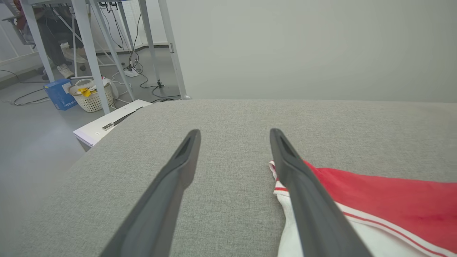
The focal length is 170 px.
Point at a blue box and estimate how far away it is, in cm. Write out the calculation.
Pixel: (56, 88)
Edge pixels: (55, 80), (67, 109)
Apparent size = sqrt((67 - 55)^2 + (109 - 80)^2) = 31 px
Real size: about 21.4 cm
Depth = focal length * real size / apparent size = 170 * 21.4 / 31 = 117.4 cm
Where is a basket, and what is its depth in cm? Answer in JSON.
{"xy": [89, 102], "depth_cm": 113.1}
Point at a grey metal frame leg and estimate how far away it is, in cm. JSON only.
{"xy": [121, 70], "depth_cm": 120.7}
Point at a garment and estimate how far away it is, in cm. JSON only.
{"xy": [405, 208], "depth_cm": 17.0}
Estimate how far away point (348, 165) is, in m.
0.23
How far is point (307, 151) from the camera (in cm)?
25.2
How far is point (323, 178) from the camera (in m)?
0.21
